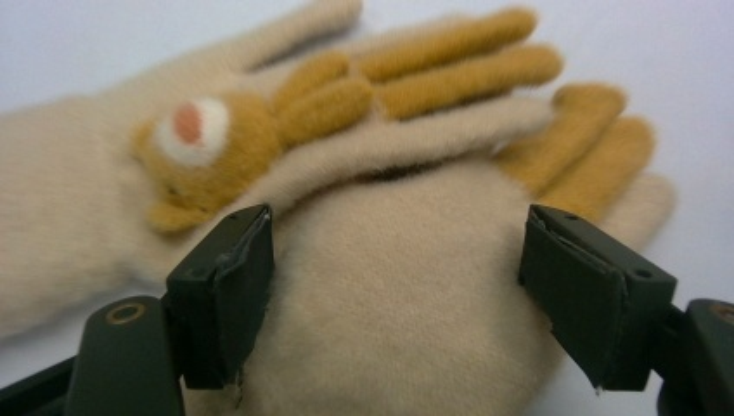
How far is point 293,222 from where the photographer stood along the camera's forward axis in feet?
0.31

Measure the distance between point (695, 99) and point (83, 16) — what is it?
10.73 inches

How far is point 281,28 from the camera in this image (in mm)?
144

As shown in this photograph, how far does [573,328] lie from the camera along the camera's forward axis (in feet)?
0.24

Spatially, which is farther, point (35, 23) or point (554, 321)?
point (35, 23)

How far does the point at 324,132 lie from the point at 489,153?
48 mm

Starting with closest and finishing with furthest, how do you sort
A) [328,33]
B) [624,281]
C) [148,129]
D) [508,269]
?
[624,281] → [508,269] → [148,129] → [328,33]

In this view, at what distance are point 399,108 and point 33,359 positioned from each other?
0.12 m

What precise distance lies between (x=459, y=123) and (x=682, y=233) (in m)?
0.11

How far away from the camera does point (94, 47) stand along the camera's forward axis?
0.512 ft

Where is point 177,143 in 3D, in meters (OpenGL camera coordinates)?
(-0.049, 0.017, -0.098)

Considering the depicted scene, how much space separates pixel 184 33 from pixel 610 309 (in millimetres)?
181

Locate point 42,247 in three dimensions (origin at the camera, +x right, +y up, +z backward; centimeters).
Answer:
(-8.1, -0.9, -9.3)

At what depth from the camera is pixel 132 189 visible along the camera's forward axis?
0.11 metres

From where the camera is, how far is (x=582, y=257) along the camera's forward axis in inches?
2.80

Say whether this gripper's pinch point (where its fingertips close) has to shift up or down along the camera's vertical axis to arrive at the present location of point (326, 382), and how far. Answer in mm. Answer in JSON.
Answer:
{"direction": "down", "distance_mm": 26}

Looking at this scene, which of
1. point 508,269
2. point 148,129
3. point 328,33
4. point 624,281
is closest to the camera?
point 624,281

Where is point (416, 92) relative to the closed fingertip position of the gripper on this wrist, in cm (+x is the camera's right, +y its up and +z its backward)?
(0.6, 4.3, -0.2)

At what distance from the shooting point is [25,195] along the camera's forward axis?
0.10 metres

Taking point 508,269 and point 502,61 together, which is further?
point 502,61

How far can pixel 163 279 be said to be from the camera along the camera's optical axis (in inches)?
3.85

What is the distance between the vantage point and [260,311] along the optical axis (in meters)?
0.08

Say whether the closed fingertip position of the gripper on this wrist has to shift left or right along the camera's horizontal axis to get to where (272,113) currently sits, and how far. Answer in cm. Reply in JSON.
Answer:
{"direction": "left", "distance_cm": 3.6}

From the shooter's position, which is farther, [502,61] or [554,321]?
[502,61]

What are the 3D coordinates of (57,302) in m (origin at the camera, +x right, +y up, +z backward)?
(-0.078, -0.024, -0.094)

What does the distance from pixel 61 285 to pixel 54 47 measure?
11.9 cm

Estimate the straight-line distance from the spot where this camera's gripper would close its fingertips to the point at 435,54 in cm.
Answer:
6.0
